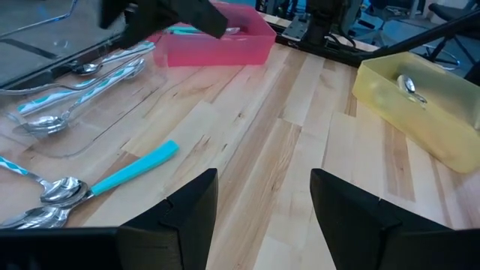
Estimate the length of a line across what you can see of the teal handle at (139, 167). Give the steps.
Physical size ≈ 10.9 cm
Endpoints: (93, 194), (177, 145)
Size in the image = √((177 - 93)² + (194 - 145)²) = 97 px
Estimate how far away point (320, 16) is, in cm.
57.3
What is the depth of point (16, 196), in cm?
25.5
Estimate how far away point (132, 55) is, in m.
0.48
